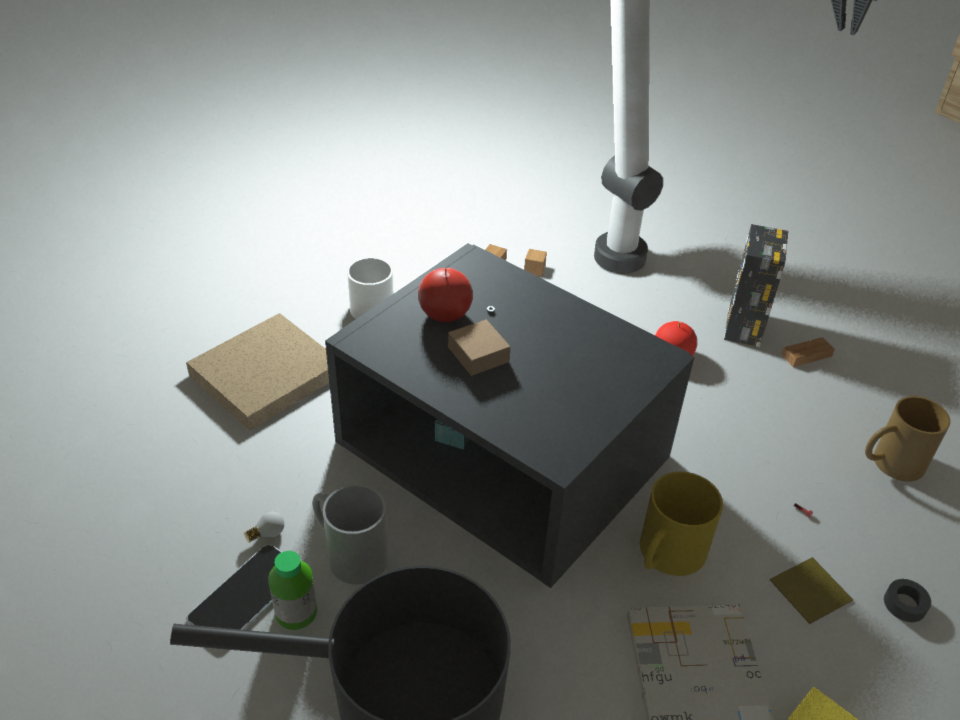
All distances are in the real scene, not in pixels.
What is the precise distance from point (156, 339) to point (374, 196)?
550 millimetres

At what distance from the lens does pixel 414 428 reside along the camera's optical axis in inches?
56.05

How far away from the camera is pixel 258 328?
1559mm

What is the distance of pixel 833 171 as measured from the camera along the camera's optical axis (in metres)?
2.04

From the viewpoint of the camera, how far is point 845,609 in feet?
4.05

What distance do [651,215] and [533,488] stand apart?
0.77 m

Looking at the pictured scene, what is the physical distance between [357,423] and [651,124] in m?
1.13

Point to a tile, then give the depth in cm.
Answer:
(811,590), 125.0 cm

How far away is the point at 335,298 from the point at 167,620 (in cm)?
65.9

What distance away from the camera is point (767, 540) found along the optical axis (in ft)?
4.30

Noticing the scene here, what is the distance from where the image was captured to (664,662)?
115.3cm

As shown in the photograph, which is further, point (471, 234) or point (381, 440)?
point (471, 234)

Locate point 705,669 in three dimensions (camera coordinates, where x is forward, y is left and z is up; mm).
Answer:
(1148, -271, -371)

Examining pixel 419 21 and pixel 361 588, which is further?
pixel 419 21

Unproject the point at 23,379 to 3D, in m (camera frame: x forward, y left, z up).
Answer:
(1.497, 0.714, -0.030)

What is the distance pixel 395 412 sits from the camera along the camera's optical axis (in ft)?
4.75

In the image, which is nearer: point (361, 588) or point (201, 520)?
point (361, 588)

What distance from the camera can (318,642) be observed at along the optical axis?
3.425ft
